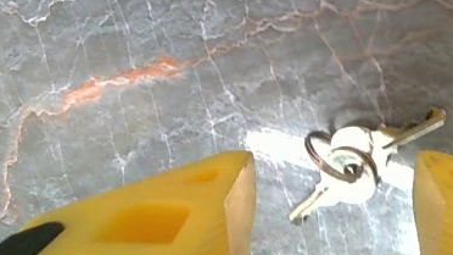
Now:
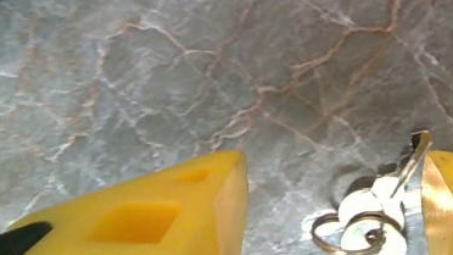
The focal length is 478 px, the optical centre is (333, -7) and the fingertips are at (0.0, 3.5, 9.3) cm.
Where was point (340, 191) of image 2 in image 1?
[342, 120]
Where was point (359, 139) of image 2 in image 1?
[383, 88]
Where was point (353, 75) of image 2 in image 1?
[409, 34]
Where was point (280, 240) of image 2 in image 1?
[271, 131]
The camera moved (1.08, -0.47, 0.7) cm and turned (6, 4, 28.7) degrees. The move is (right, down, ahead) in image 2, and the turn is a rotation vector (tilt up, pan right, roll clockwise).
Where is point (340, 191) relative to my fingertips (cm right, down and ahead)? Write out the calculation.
Same point in image 1: (342, 120)
Lens distortion: small
Without the rotation = (342, 120) rotated by (-6, -4, -28.7) degrees = (384, 160)
Shift in x = 384 − 340 = 44 px
Pixels from centre = 384 − 333 = 51 px
Depth = (focal length × move right − pixels from centre × move ahead) / shift = (478 × 1.08 − 51 × 0.7) / 44 = (516.24 − 35.7) / 44 = 480.54 / 44 = 10.9 cm
Right of the camera = (x − centre x) × depth / focal length = (340 − 333) × 10.9 / 478 = 0.2 cm
Down from the camera = (y − centre y) × depth / focal length = (191 − (-7)) × 10.9 / 478 = 4.5 cm
Offset = (right, down, depth) − fingertips = (0.2, 4.5, 10.9) − (0.0, 3.5, 9.3) = (0.2, 1.0, 1.6) cm
Is that point where the fingertips would close? maybe
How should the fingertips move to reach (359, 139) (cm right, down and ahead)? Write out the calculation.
Same point in image 1: (383, 88)
Lens distortion: small
Without the rotation = (383, 88) rotated by (-6, -4, -28.7) degrees = (404, 110)
Shift in x = 404 − 359 = 45 px
Pixels from centre = 404 − 333 = 71 px
Depth = (focal length × move right − pixels from centre × move ahead) / shift = (478 × 1.08 − 71 × 0.7) / 45 = (516.24 − 49.7) / 45 = 466.54 / 45 = 10.4 cm
Right of the camera = (x − centre x) × depth / focal length = (359 − 333) × 10.4 / 478 = 0.6 cm
Down from the camera = (y − centre y) × depth / focal length = (139 − (-7)) × 10.4 / 478 = 3.2 cm
Offset = (right, down, depth) − fingertips = (0.6, 3.2, 10.4) − (0.0, 3.5, 9.3) = (0.6, -0.3, 1.1) cm
Is that point where the fingertips would close? maybe
